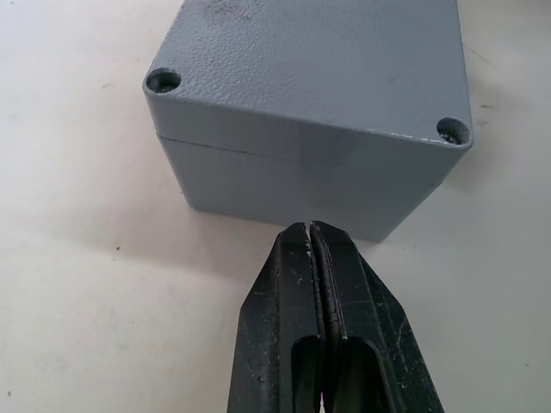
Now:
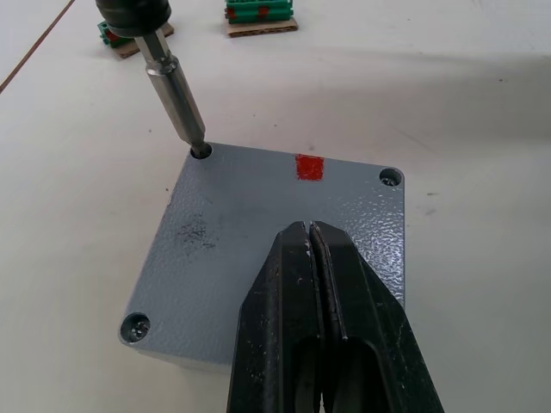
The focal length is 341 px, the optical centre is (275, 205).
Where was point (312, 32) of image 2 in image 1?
out of view
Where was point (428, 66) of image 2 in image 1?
out of view
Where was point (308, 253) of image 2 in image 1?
on the gripper
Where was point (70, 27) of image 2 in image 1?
out of view
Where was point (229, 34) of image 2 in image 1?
out of view
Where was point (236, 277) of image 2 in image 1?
[278, 57]
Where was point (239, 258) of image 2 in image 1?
[285, 41]
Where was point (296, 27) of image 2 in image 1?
out of view
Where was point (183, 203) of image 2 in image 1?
out of view
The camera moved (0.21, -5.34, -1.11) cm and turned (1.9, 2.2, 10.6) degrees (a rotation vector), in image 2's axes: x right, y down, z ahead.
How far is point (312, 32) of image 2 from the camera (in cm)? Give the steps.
Match in image 1: out of view, so can't triangulate
Depth ≈ 24.3 cm
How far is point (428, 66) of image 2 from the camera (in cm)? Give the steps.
Match in image 1: out of view, so can't triangulate
Depth ≈ 22.6 cm
